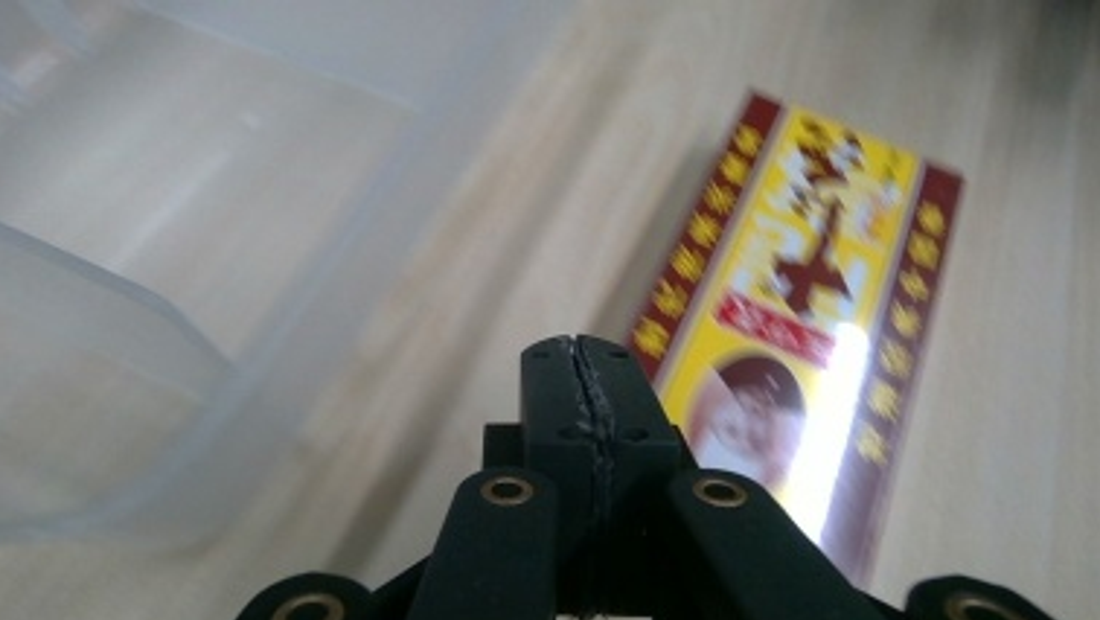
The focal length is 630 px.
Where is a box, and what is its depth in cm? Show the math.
Pixel: (778, 342)
Edges: (652, 293), (915, 369)
Span in the image = √((915 − 652)² + (369 − 293)²) = 274 px
Real span ≈ 5.7 cm
Distance from the camera = focal length × real span / span in the image = 630 × 5.7 / 274 = 13.1 cm
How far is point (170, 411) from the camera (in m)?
0.144
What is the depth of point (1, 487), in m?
0.135
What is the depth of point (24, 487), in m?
0.135
